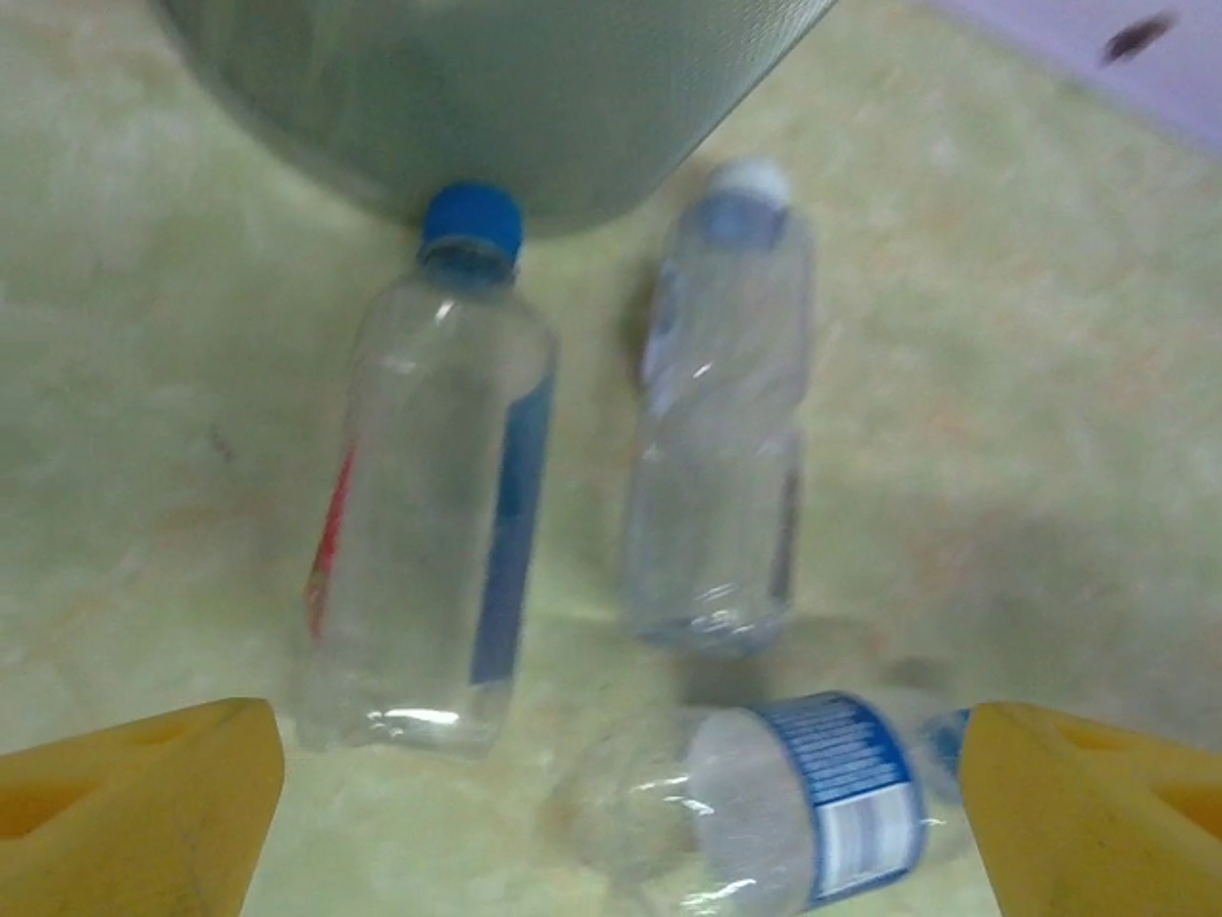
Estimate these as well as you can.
true width of the bottle at pixel column 417, row 581: 1.9 in
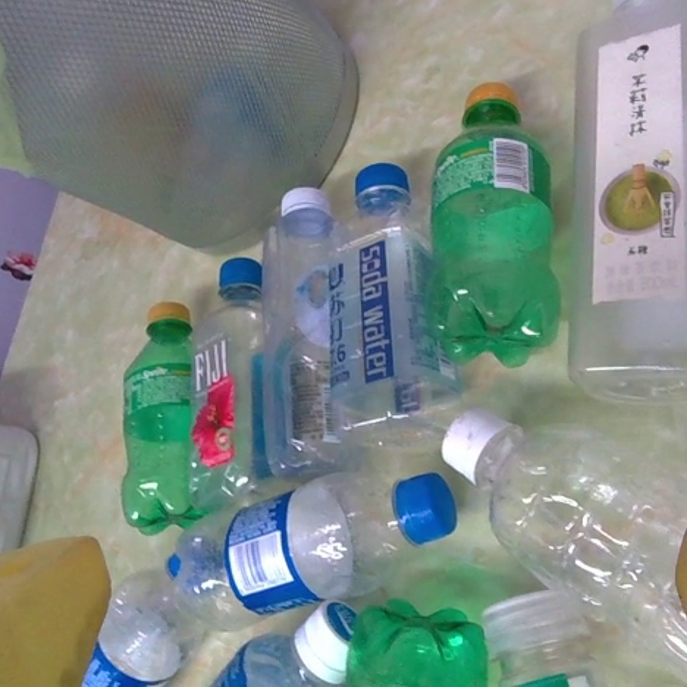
true width of the large green bottle at pixel column 495, row 286: 2.2 in
